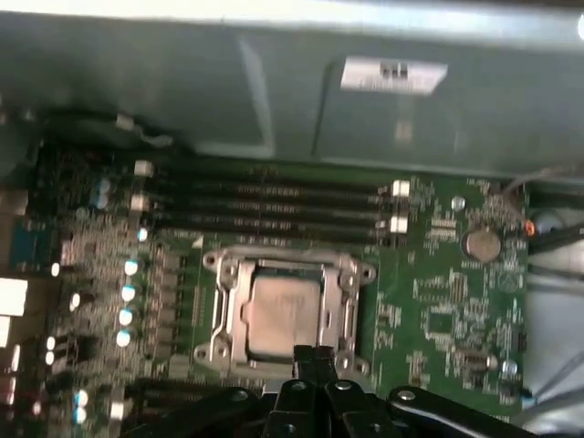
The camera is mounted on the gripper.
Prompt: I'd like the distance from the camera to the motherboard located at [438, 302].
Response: 215 millimeters

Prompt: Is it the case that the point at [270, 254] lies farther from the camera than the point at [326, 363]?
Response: yes

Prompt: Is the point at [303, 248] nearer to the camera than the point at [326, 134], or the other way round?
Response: the point at [326, 134]

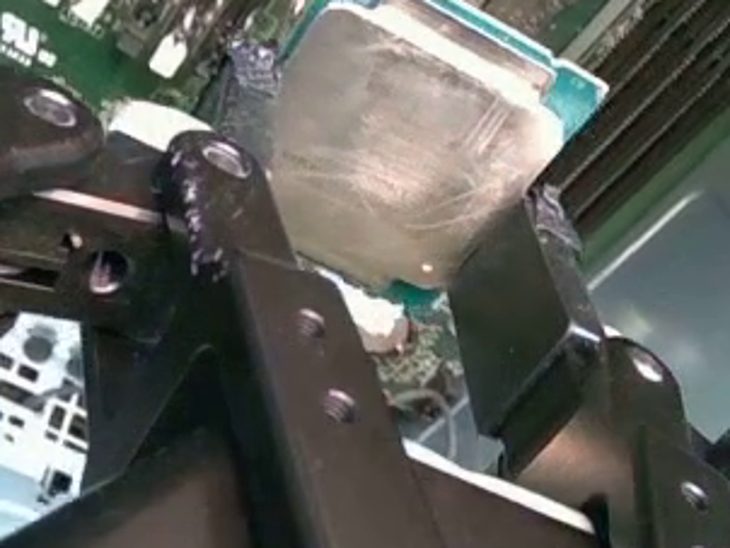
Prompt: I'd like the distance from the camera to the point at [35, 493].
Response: 253 millimeters

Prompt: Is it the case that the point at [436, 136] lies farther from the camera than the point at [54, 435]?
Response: no

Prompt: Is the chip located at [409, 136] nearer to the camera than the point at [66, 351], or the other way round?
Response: the chip located at [409, 136]

